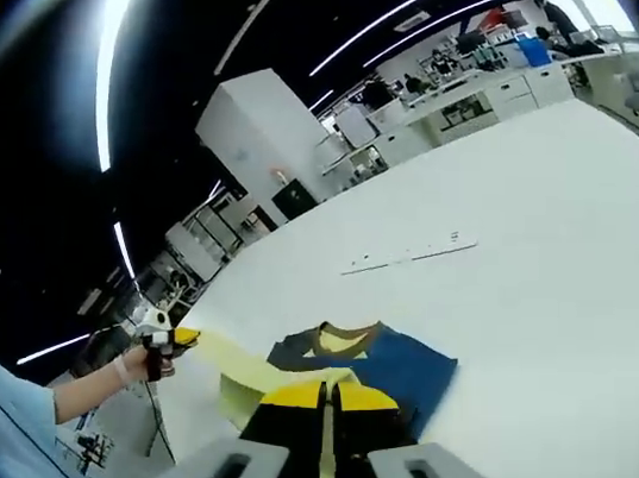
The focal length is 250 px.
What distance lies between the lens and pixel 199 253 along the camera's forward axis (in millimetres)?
5447

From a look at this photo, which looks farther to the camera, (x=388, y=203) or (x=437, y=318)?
(x=388, y=203)

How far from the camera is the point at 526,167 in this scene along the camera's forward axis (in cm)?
36.3

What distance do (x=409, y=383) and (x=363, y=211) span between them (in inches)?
24.45

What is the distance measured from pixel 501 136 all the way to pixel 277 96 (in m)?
3.099

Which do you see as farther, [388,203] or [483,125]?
[483,125]

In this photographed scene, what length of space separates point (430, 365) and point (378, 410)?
0.182m

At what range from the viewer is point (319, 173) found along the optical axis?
301.5 centimetres

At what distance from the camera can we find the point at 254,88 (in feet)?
9.055

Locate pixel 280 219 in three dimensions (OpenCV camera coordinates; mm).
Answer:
(-544, -276, 3465)

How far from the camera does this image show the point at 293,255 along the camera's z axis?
2.976 ft

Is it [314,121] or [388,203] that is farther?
[314,121]

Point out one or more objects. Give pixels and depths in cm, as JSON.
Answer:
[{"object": "strip", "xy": [407, 253], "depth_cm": 43.1}]

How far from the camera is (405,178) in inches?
30.59

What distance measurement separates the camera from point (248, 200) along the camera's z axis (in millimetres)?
3761

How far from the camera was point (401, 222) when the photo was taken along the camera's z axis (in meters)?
0.543

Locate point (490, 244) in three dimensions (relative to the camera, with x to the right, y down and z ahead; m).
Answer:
(0.245, 0.002, 0.301)

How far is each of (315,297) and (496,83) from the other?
2134 millimetres
